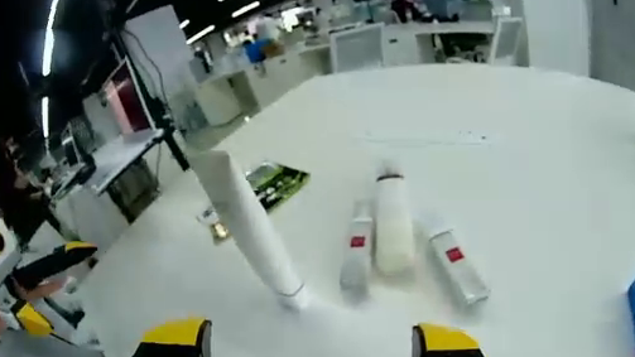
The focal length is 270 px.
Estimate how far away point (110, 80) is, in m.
0.640
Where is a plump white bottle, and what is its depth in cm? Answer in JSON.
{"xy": [393, 223], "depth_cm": 26.8}
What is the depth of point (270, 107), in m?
0.918
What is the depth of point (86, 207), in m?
1.370
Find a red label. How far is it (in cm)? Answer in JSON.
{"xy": [455, 255], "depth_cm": 21.8}
